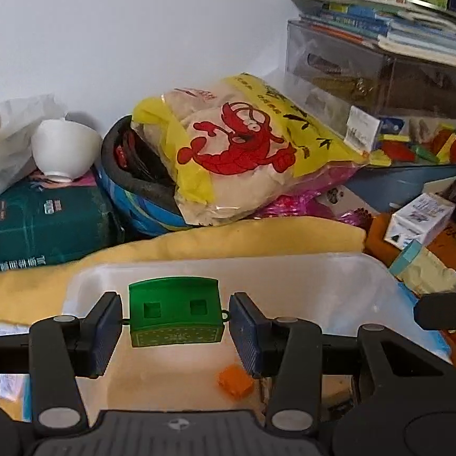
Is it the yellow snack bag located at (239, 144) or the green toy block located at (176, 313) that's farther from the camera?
The yellow snack bag.
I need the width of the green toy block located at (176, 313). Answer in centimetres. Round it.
About 3 centimetres.
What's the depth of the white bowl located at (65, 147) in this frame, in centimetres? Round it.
About 49 centimetres.
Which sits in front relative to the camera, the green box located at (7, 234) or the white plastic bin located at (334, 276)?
The white plastic bin.
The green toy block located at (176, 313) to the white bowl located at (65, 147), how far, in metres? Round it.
About 0.39 metres.
